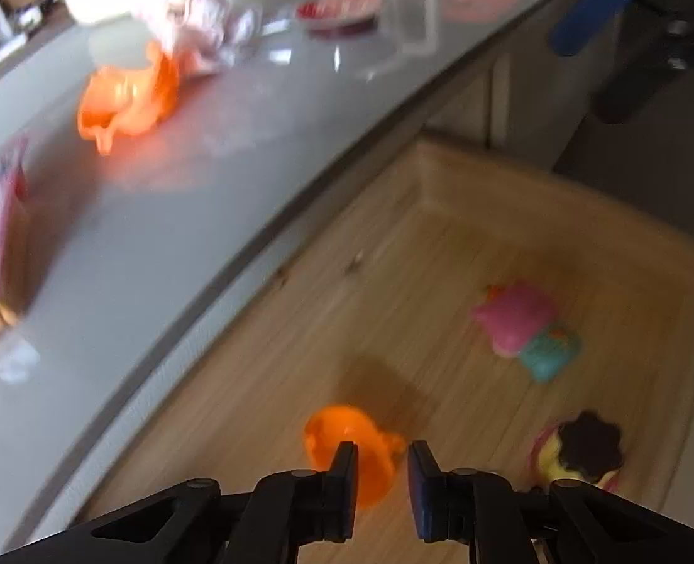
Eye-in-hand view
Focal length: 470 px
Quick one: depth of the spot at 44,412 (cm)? Approximately 10.7 centimeters.
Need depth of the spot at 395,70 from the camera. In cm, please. About 18.7 centimeters.
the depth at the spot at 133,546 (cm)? 6.2 centimeters or so.
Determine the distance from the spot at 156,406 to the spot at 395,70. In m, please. Around 0.160 meters.
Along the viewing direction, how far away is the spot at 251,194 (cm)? 14.5 centimeters, roughly.
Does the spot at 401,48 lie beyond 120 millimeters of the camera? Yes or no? yes
